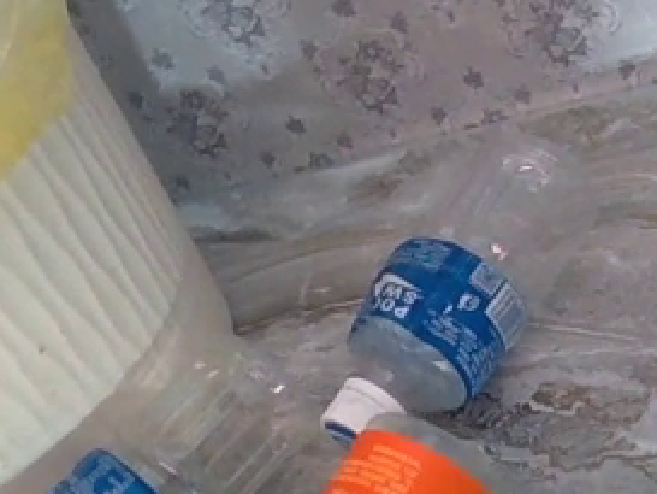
Please tell me the depth of pixel [407, 13] as seen from the camera. Give it in inches. Number only.
Answer:
22
Is pixel [287, 83] nearer than 12 inches to the camera or not? Answer yes or no.
Answer:
No
Given pixel [328, 22] and pixel [434, 254], return the one closer to the camera.
Answer:
pixel [434, 254]
Find which of pixel [566, 473] and pixel [516, 54] lies farther from the camera.
Answer:
pixel [516, 54]
Give me the depth of pixel [297, 393]. Give it in inches. Number only.
Answer:
18
Kindly provide the distance between pixel [566, 473] and pixel [407, 13]. Give it in inches. Number only.
Answer:
12
Could you tell me how far apart pixel [516, 54] and pixel [287, 83] really are (inches)? Number only.
Answer:
5
